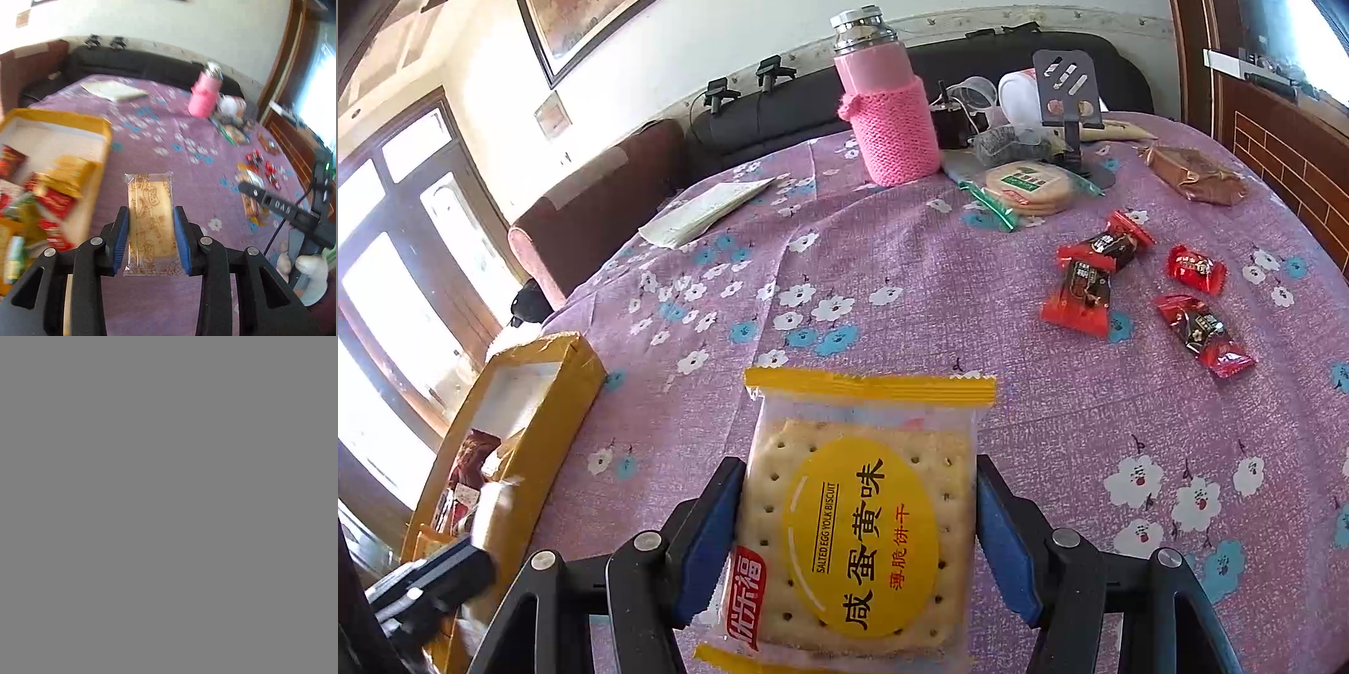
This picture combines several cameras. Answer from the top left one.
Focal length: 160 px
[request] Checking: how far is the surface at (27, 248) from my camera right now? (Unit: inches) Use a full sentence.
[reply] The z-distance from the camera to the surface at (27, 248) is 4.0 inches.
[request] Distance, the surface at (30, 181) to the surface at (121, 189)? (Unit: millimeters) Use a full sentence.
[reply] Measured point to point, the surface at (30, 181) and the surface at (121, 189) are 135 millimeters apart.
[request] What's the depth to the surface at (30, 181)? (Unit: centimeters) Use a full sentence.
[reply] Measured from the camera, the surface at (30, 181) is 15.6 centimeters away.
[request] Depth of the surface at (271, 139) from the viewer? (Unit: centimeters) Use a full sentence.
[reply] Looking through the camera, the surface at (271, 139) is about 59.1 centimeters away.
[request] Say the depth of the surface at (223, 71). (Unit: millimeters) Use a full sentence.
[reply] The surface at (223, 71) appears at a camera distance of 1477 millimeters.
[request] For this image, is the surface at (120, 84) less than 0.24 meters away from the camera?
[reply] no
